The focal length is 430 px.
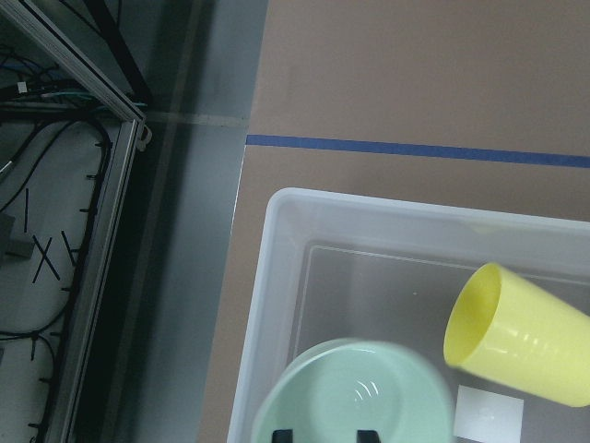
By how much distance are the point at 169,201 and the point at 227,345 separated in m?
1.023

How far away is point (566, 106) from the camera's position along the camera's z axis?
35.4 centimetres

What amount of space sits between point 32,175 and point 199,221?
0.519 m

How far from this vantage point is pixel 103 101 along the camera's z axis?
45.81 inches

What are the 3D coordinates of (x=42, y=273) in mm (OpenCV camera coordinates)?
(-708, 139, 1200)

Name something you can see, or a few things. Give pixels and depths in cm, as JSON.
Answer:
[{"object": "mint bowl", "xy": [349, 393], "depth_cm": 30.2}, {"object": "yellow cup", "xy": [525, 337], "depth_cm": 25.2}]

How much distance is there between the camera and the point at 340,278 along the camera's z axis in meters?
0.347

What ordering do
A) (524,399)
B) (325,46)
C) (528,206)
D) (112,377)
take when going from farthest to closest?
(112,377) > (325,46) > (528,206) > (524,399)

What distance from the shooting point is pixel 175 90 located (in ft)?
4.598

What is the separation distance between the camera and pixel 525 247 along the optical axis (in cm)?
28.3

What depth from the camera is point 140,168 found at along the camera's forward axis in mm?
1346

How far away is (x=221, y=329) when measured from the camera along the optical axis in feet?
1.156

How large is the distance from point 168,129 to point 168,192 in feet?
0.700

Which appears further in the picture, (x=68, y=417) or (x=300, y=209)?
(x=68, y=417)

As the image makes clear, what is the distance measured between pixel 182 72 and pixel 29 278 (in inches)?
30.80

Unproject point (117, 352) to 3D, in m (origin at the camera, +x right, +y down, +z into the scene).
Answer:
(-0.504, 0.363, 1.214)

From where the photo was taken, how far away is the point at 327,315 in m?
0.342

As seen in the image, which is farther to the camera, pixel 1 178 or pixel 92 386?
pixel 1 178
